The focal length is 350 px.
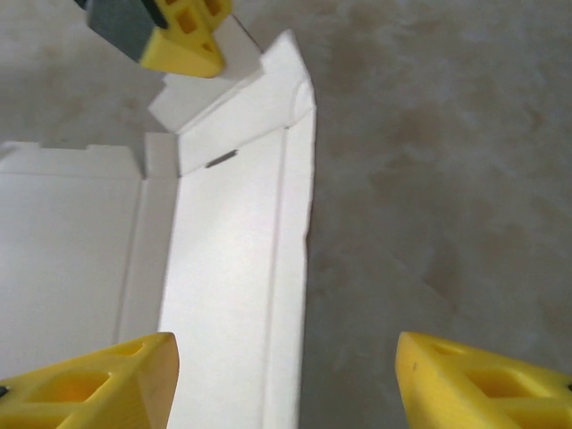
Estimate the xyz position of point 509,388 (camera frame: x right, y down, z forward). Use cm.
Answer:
(4.6, 3.5, 7.1)

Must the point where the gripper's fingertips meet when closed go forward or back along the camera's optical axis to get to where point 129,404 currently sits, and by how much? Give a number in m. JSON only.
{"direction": "back", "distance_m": 0.027}

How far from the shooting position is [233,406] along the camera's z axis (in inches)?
6.13

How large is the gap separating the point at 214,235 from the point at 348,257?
0.109 metres

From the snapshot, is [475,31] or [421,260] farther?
[475,31]

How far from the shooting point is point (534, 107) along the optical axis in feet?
0.981

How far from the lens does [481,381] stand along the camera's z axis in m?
0.072

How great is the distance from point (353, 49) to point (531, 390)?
327 mm

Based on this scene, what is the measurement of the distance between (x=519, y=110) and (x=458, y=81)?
0.056m

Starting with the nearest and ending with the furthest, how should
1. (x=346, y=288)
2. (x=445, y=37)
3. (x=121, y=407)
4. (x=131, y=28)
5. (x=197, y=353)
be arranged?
(x=121, y=407) < (x=131, y=28) < (x=197, y=353) < (x=346, y=288) < (x=445, y=37)

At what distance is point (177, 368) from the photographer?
94mm

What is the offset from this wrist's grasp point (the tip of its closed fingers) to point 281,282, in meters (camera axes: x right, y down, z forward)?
(-0.002, -0.010, 0.045)

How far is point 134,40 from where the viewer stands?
0.162m

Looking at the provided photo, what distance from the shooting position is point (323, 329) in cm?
25.0

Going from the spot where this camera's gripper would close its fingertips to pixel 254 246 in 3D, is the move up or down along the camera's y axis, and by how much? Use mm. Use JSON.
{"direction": "up", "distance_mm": 22}

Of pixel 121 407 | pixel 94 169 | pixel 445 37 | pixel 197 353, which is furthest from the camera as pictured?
pixel 445 37

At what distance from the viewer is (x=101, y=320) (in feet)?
0.855

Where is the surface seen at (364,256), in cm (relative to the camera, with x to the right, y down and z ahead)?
(5.9, 2.9, 26.6)

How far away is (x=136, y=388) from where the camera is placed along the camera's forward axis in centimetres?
6.9

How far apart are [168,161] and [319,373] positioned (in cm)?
19.6

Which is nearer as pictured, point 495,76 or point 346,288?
point 346,288

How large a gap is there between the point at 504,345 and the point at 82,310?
30.6cm

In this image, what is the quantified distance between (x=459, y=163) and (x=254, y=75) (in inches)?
7.76

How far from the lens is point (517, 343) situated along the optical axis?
0.240 meters

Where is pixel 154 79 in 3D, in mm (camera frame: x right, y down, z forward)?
(-125, -132, 331)

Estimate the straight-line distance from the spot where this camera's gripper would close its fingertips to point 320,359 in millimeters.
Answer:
165

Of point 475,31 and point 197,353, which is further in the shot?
point 475,31
